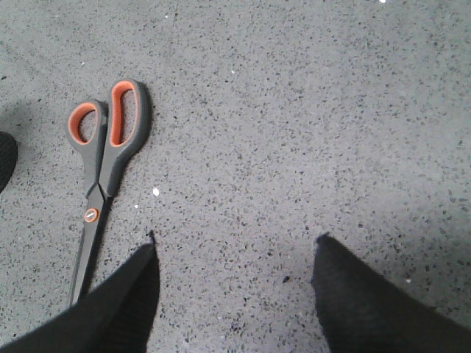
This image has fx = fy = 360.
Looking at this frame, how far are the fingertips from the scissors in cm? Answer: 20.3cm
